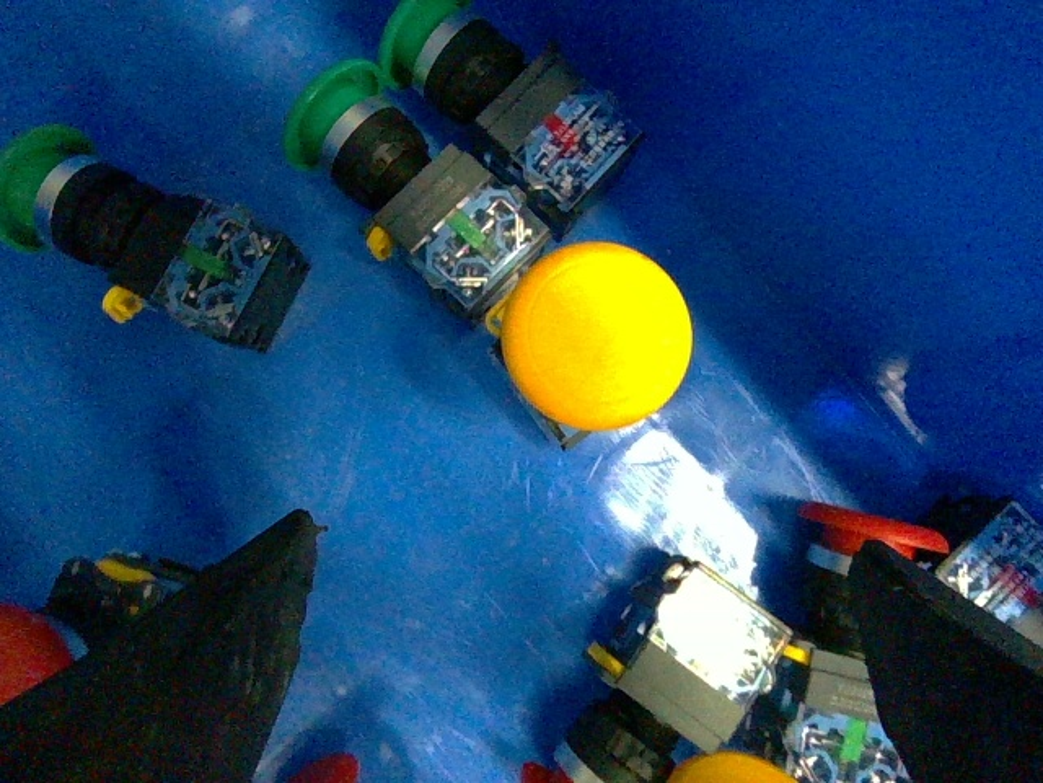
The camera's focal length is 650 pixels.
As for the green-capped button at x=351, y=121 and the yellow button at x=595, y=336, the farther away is the green-capped button.
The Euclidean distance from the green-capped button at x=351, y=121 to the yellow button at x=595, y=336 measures 105 mm.
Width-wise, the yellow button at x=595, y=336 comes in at 37 mm.
